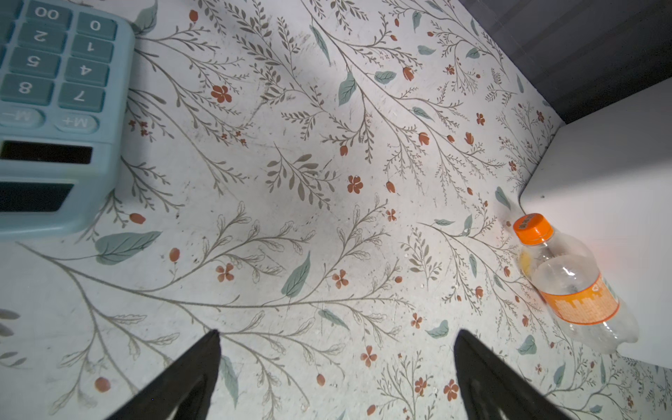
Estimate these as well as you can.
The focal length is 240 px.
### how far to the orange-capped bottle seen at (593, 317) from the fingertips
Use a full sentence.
The orange-capped bottle sits 0.307 meters from the gripper's fingertips.

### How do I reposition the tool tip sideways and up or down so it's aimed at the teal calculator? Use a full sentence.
The gripper is lined up with the teal calculator once it moves 0.156 meters left and 0.107 meters up.

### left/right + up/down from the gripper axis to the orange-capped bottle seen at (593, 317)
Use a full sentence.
The alignment correction needed for the orange-capped bottle seen at (593, 317) in the gripper's own frame is 0.266 meters right and 0.112 meters down.

